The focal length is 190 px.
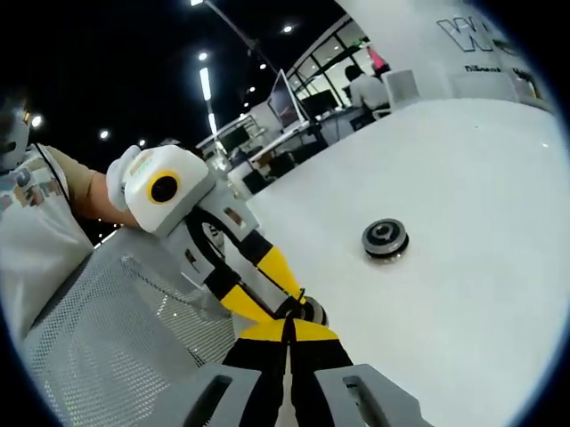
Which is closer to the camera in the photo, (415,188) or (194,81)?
(415,188)

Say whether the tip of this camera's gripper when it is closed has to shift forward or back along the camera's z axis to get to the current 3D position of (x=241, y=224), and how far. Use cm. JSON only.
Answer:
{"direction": "forward", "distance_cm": 2.4}

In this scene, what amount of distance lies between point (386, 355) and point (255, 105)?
5296mm

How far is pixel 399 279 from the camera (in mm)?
127

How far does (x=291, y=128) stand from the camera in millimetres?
728

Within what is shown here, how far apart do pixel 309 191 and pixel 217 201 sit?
9.44 inches

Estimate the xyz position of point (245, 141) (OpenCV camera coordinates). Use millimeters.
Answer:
(-735, -1498, 3036)

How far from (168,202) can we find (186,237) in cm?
3.7

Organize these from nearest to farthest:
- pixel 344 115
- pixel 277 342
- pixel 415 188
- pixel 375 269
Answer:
pixel 277 342
pixel 375 269
pixel 415 188
pixel 344 115

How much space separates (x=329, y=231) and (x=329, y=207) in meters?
0.06

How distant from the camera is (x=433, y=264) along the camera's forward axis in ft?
0.38

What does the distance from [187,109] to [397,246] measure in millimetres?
3966

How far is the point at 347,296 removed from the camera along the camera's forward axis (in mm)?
143

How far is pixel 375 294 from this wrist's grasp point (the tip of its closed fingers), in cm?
6.6

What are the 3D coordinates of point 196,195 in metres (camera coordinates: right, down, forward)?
(-0.079, -0.028, 0.150)

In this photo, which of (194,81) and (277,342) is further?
(194,81)

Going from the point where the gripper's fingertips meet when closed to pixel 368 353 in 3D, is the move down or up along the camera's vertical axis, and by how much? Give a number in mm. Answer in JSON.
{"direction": "down", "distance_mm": 21}

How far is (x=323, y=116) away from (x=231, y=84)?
7.119 feet

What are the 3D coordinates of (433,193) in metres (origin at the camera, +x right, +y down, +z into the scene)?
(0.173, -0.040, 0.173)

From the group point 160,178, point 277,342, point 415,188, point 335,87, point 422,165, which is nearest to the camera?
point 277,342

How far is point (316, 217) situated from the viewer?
0.27 m

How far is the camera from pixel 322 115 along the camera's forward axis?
212.9cm

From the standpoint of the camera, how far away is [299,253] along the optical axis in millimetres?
225

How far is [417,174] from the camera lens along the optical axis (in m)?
0.22

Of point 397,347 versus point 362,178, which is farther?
point 362,178

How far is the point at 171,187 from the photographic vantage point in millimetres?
124

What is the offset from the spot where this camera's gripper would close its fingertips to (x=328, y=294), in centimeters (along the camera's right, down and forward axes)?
(3.2, -0.2, 3.0)
